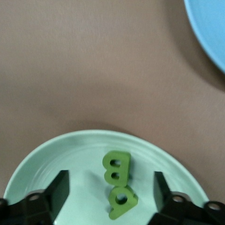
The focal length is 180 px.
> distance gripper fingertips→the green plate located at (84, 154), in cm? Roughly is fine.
4 centimetres
